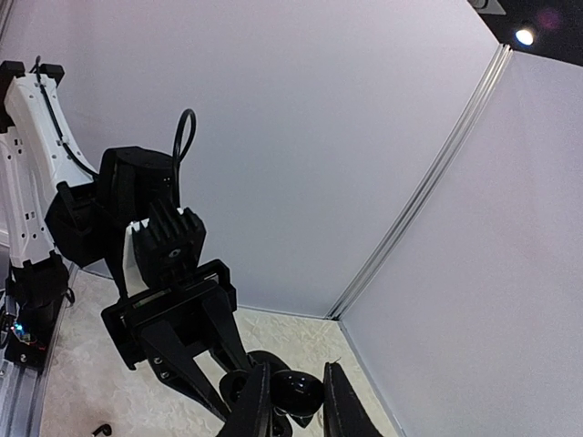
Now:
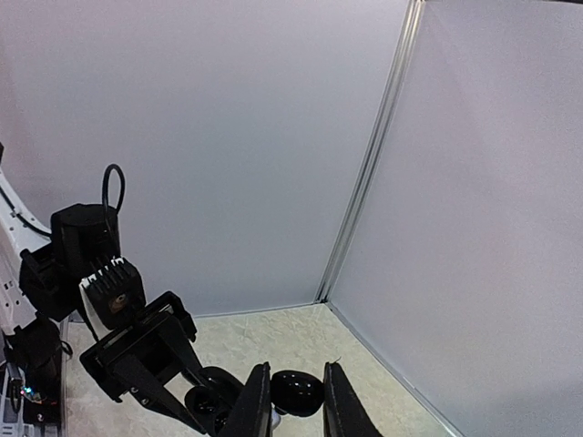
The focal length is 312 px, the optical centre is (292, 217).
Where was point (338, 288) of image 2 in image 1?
[353, 310]
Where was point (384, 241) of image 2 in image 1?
[412, 278]
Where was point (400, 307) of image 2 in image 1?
[410, 346]
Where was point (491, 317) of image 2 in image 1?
[496, 378]
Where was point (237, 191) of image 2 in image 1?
[287, 190]
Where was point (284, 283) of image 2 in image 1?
[303, 292]
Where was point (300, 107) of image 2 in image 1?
[370, 126]
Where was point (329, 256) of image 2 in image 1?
[353, 277]
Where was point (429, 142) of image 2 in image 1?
[482, 194]
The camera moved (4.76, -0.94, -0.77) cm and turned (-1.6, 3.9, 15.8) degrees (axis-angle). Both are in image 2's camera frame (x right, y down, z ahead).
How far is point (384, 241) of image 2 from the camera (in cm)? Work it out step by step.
In image 1: (412, 278)
Lens distortion: too large to triangulate
Depth ≈ 78.4 cm
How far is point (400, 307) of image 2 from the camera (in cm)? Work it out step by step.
In image 1: (410, 346)
Lens distortion: too large to triangulate
Depth ≈ 72.3 cm
